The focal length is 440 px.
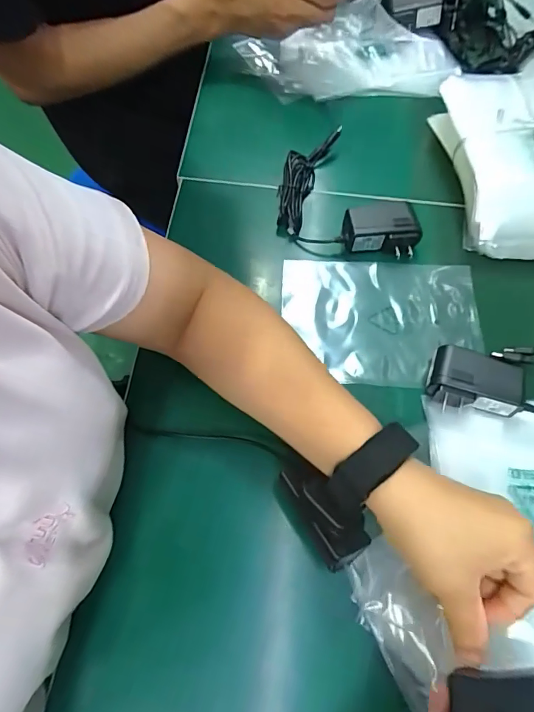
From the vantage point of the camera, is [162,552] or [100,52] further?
[100,52]

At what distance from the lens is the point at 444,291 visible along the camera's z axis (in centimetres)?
42.7

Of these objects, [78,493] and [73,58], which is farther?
[73,58]

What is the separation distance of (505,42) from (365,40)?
7.75 inches

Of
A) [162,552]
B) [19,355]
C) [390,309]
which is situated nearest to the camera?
[19,355]

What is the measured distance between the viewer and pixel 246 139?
569 mm

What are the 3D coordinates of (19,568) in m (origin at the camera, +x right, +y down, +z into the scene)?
(-0.126, 0.108, 0.223)

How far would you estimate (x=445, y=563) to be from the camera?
0.241m

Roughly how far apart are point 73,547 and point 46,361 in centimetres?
11.5

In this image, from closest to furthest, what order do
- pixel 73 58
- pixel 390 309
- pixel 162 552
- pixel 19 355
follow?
pixel 19 355, pixel 162 552, pixel 390 309, pixel 73 58

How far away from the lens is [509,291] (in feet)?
1.560

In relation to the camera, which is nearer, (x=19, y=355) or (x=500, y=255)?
(x=19, y=355)

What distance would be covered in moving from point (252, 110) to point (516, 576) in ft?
1.818

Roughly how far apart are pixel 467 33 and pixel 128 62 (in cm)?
41.9

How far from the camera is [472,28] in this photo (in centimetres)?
56.6

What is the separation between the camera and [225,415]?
0.352 m

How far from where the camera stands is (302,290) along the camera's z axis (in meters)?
0.425

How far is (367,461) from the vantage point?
258mm

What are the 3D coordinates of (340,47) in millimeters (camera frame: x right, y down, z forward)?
(97, -408, 580)

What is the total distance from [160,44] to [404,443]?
20.22 inches

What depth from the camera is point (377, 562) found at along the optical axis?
0.321 metres

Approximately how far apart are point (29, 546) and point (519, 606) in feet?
0.896

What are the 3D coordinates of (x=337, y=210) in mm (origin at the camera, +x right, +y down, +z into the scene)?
(77, -157, 473)
